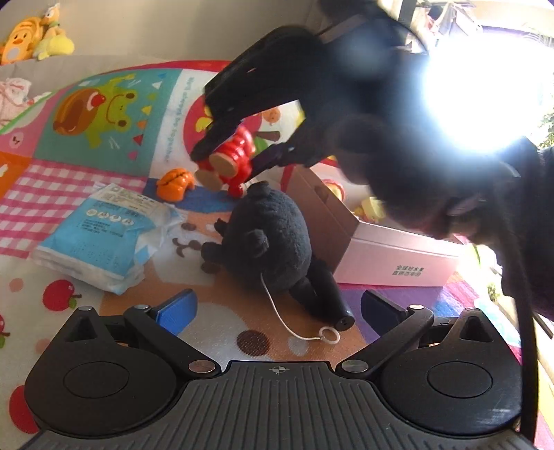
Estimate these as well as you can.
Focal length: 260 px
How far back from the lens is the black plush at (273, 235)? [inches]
6.9 in.
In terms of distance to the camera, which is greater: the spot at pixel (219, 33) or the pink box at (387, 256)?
The spot at pixel (219, 33).
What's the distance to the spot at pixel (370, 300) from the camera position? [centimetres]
12.6 cm.
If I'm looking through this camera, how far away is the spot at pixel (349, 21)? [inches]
4.5 in.
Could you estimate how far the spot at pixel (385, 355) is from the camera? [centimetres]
6.2 cm.
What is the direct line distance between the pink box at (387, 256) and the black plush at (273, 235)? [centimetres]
13.2 cm.
